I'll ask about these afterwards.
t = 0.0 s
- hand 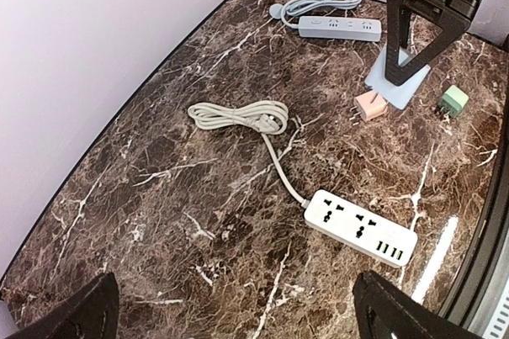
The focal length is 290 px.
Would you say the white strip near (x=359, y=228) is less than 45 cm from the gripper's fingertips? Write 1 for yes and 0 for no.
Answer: 1
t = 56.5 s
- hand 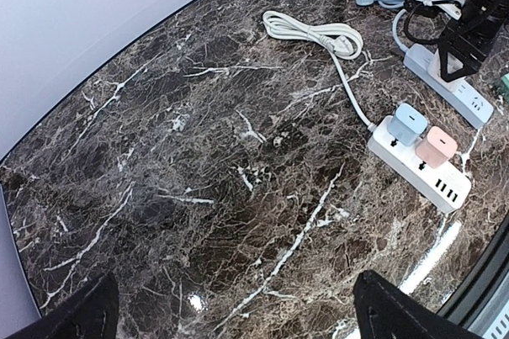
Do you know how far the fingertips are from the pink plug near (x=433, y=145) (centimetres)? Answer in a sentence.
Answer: That's about 30.5 cm.
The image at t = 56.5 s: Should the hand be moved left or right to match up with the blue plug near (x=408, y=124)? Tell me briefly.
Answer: The blue plug near (x=408, y=124)? right.
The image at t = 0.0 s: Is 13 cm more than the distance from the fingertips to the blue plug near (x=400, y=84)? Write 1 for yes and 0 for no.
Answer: 0
